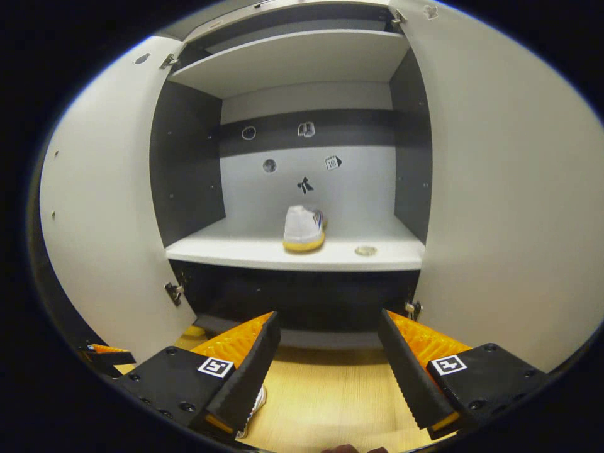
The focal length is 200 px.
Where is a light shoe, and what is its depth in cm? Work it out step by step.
Position in the image: (303, 236)
Opposite edges: (284, 227), (323, 230)
Size in the image = √((323 − 284)² + (230 − 227)²) = 39 px
True size ≈ 5.4 cm
Distance = focal length × true size / size in the image = 200 × 5.4 / 39 = 27.7 cm
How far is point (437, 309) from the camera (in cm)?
20.9
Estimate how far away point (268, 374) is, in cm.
31.3
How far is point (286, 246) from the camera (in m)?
0.275
